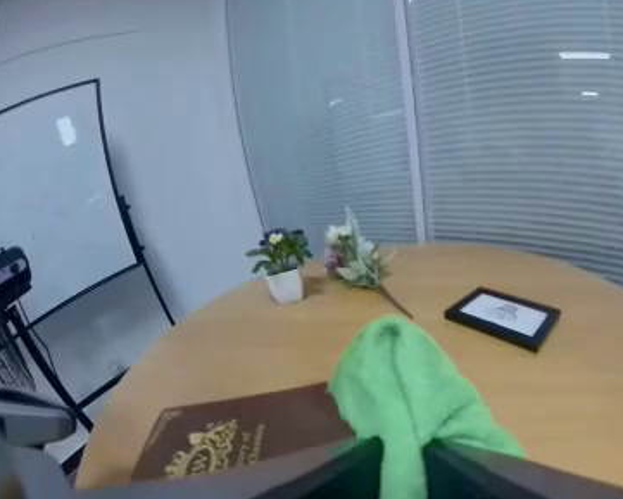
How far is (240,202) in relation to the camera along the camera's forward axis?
162.1cm

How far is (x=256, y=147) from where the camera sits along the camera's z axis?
1.471 m

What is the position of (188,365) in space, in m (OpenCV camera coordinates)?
(-0.217, 0.181, 0.426)

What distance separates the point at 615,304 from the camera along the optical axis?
0.233m

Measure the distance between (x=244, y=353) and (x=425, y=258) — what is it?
47.9 cm

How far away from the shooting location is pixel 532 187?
20.33 inches

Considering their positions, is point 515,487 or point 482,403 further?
point 482,403

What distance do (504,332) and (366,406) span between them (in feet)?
0.928

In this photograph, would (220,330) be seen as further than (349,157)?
No

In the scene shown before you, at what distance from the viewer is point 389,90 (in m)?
0.783

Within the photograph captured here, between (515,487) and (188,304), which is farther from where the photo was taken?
(188,304)

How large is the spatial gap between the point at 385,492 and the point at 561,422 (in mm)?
214

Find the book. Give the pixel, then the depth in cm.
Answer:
[226,435], 20.4 cm

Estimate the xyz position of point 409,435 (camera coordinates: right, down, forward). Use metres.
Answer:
(0.035, 0.074, 0.082)

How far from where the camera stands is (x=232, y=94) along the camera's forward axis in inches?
60.07

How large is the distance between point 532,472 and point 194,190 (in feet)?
5.561

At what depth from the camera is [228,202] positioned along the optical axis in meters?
1.600

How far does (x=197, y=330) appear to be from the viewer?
54.8 centimetres

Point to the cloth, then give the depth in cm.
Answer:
(399,404), 9.2 cm
